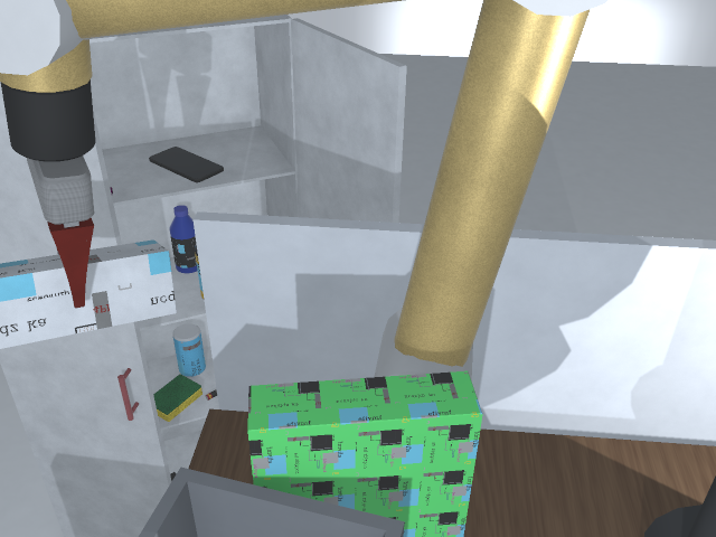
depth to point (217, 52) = 145.4 cm
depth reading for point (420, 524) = 68.4 cm
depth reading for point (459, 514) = 68.2 cm
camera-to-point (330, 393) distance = 62.3 cm
